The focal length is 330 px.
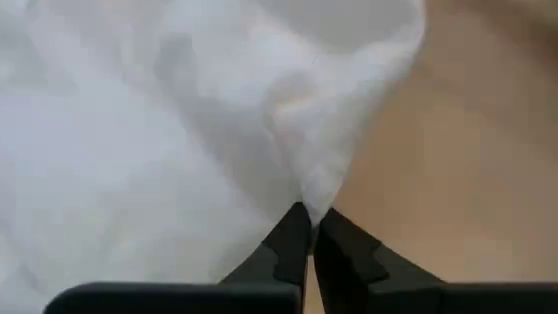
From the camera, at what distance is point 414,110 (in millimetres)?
166

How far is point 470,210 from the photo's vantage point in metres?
0.16

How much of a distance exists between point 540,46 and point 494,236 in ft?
0.30

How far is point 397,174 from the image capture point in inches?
6.65

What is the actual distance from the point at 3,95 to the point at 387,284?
0.23 m

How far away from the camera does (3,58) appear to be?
0.633ft

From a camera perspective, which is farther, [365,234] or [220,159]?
[220,159]

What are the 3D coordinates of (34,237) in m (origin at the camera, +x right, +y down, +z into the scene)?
(-0.134, 0.044, 0.178)

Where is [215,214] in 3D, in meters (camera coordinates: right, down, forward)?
(-0.032, 0.029, 0.163)

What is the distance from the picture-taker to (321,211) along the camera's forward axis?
96 millimetres

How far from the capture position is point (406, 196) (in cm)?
16.8

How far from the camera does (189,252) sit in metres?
0.16

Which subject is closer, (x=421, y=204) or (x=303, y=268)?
(x=303, y=268)

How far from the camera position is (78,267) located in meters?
0.17

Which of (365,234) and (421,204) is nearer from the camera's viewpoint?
(365,234)

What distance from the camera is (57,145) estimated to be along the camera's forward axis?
0.602 ft

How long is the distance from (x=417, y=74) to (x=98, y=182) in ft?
0.58

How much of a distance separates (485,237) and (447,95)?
73mm

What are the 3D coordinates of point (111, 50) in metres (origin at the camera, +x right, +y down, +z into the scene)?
(-0.094, -0.060, 0.185)

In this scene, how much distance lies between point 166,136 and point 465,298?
0.16m

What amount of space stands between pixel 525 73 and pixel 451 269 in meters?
0.10
